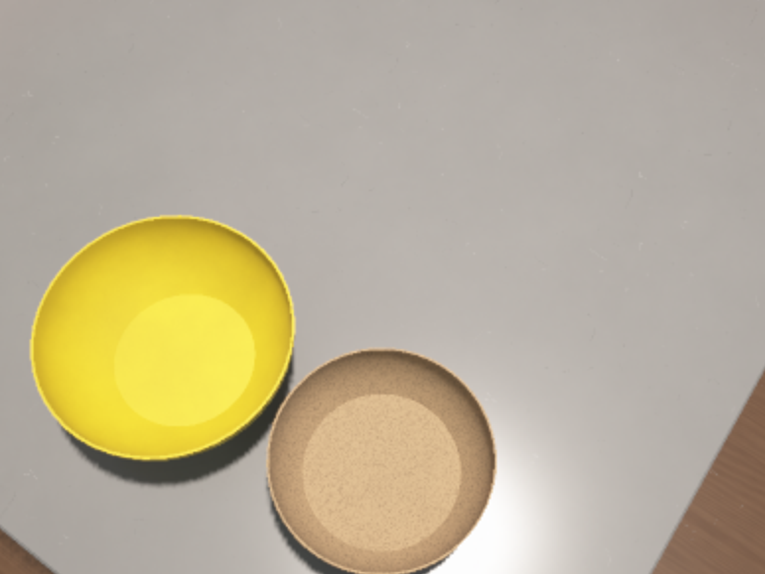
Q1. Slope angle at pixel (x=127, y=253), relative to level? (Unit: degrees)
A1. 65

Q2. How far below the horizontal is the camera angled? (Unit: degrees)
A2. 65

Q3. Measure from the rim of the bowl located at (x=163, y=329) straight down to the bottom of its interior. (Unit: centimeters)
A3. 5.1

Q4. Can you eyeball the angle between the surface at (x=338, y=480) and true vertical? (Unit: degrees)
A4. 90

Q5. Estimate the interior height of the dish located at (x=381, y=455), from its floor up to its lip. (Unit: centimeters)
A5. 4.3

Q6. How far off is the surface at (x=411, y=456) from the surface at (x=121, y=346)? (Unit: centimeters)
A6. 20.6

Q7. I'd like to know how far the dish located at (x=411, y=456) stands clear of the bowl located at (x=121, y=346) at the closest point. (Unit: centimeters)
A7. 0.7

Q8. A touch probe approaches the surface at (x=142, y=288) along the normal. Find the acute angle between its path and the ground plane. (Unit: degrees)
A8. 45

